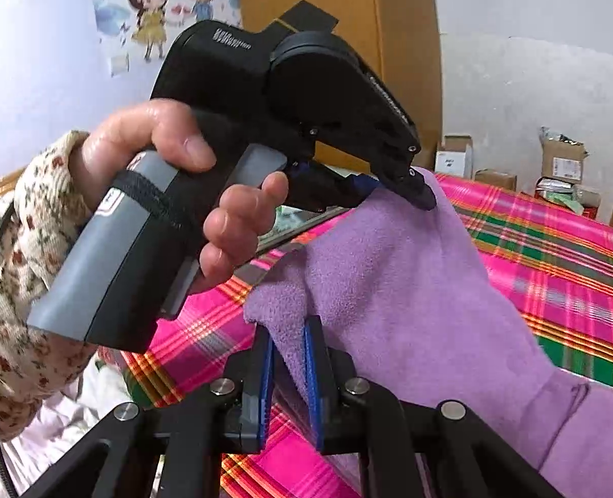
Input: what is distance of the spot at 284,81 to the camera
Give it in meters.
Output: Looks like 0.107 m.
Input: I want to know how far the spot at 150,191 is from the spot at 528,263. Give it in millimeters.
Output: It comes to 467 mm.
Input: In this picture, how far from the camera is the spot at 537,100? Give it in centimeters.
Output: The spot at 537,100 sits about 98.3 cm away.
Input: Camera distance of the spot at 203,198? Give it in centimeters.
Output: The camera is 10.7 cm from the spot at 203,198.
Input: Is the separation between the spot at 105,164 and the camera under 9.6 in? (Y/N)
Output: Y
